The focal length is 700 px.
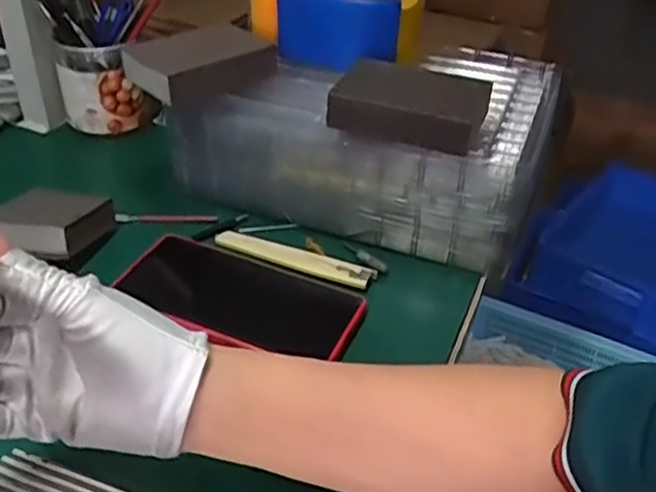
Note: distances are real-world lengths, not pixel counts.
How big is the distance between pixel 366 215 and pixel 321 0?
0.534ft

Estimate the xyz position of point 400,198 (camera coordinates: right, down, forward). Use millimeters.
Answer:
(52, -34, 499)

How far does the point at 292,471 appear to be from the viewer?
0.345 metres

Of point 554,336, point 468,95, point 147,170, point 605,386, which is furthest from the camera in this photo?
point 554,336

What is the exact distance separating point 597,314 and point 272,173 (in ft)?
3.015

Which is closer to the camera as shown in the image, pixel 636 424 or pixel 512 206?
pixel 636 424

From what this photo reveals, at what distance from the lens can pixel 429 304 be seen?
1.650 feet

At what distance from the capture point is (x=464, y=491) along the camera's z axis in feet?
1.114

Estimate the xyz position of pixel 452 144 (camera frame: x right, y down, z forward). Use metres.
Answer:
(0.081, -0.067, 0.455)

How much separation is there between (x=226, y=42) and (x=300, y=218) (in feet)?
0.509

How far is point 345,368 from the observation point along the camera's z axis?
35.5cm

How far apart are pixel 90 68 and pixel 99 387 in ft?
1.216

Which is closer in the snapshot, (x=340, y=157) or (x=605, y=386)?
(x=605, y=386)

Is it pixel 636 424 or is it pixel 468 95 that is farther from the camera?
pixel 468 95

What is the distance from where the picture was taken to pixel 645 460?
0.276m

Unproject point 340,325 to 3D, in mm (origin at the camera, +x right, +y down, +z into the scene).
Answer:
(11, 69, 605)

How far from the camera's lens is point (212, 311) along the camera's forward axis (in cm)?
62.1

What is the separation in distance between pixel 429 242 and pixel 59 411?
0.284 metres

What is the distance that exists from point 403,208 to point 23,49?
36.2 cm

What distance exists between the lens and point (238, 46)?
55.6 cm

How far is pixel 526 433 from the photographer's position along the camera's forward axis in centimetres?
33.7

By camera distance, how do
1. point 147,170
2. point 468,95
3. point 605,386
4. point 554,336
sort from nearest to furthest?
point 605,386
point 468,95
point 147,170
point 554,336

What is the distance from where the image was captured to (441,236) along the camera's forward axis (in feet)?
1.663
